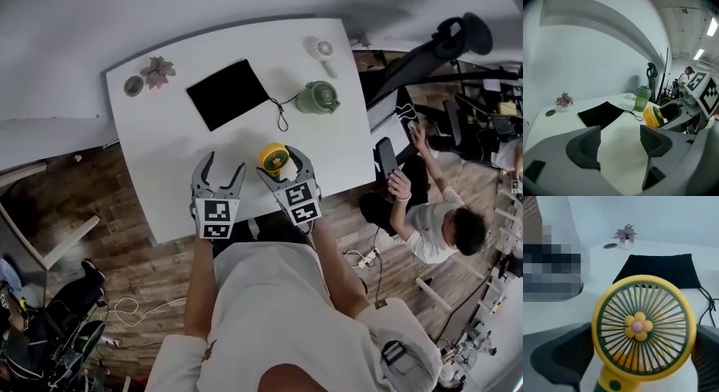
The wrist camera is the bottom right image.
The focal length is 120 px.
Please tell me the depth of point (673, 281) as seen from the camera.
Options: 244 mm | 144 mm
244 mm
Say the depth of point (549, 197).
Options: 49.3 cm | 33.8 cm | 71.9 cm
49.3 cm
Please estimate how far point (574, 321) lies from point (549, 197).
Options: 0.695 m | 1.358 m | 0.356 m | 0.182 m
0.695 m
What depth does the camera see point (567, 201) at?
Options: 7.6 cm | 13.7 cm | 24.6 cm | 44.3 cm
44.3 cm
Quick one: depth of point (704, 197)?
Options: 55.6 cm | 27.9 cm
27.9 cm
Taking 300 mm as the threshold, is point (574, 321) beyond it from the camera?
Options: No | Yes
No
